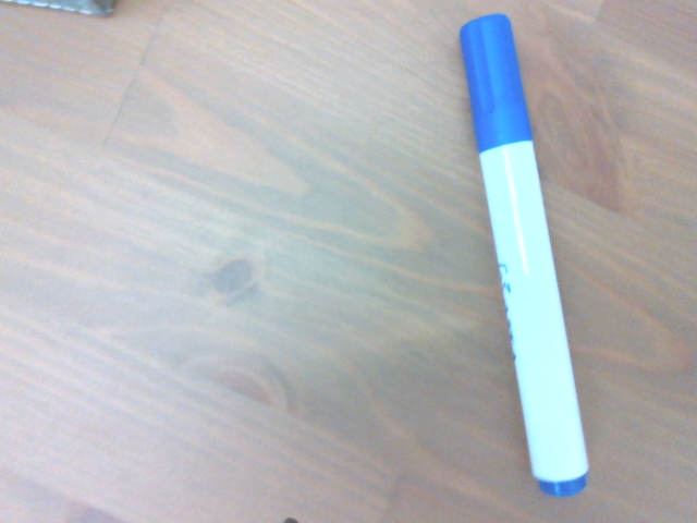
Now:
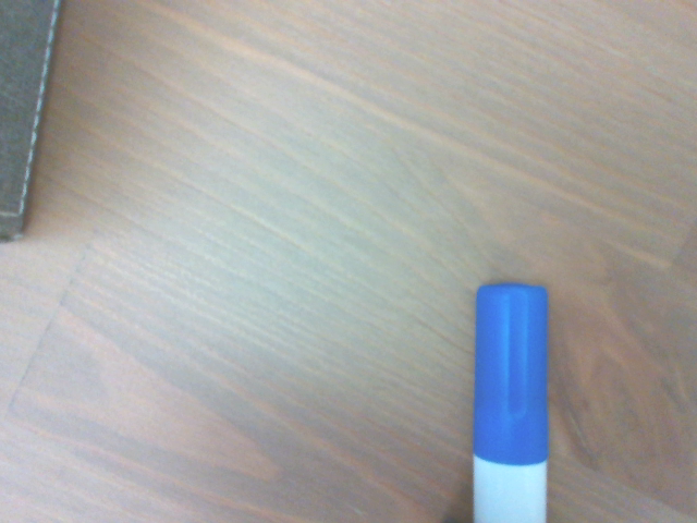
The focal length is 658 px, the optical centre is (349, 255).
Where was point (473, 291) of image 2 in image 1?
[448, 44]
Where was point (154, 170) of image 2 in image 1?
out of view
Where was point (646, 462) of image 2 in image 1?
[582, 172]
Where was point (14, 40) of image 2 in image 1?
out of view
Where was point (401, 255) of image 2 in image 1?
[393, 20]
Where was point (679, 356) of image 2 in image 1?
[603, 90]
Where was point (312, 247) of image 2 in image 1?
[325, 16]
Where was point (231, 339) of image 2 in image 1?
[268, 89]
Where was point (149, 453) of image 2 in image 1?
[211, 176]
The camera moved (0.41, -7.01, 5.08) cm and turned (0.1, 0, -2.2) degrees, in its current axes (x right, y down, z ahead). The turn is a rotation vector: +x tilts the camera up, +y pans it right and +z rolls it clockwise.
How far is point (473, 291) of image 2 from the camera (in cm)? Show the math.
Match in image 1: (448, 44)
Lens distortion: small
Without the rotation = (448, 44) rotated by (-0.1, 0, 2.2) degrees = (456, 49)
Parallax in y = 49 - 291 = -242 px
Pixels from centre = 49 - 255 = -206 px
Depth = (focal length * move down - pixels from centre * move ahead) / parallax = (658 * (-7.01) - (-206) * 5.08) / (-242) = (-4612.58 - (-1046.48)) / (-242) = -3566.1 / (-242) = 14.7 cm
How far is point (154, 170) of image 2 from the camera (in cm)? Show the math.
Match in image 1: out of view, so can't triangulate
Depth by eye: about 14.9 cm
